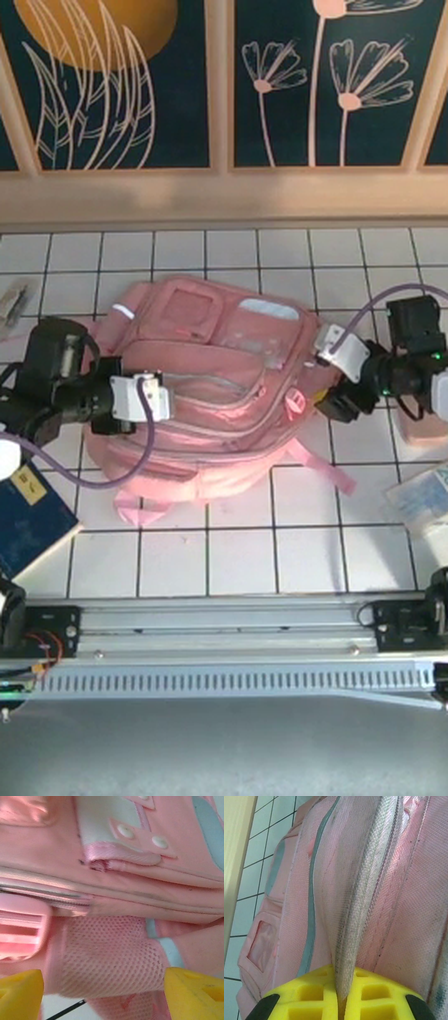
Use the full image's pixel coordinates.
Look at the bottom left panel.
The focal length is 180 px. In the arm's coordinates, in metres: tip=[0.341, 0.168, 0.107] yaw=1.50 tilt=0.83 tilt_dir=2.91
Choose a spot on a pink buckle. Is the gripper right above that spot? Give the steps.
Pink buckle: pixel (10, 929)
Going straight down, the gripper lands at: (96, 977)
Gap right in the picture ≈ -0.049 m
Gap up in the picture ≈ 0.025 m
Picture right, in the arm's axes = (cos(yaw), sin(yaw)) = (cos(1.50), sin(1.50)) = (0.071, 0.997)
Picture up, in the arm's axes = (-sin(yaw), cos(yaw)) = (-0.997, 0.071)
Move = gap right × picture right + gap up × picture up = -0.049 × (0.071, 0.997) + 0.025 × (-0.997, 0.071) = (-0.028, -0.047) m
New position = tip + move = (0.341, 0.168) + (-0.028, -0.047) = (0.313, 0.121) m
Distance to move = √((-0.028)² + (-0.047)²) = 0.055 m
Lined up (within 0.02 m)? 0.055 ≥ 0.02, so no
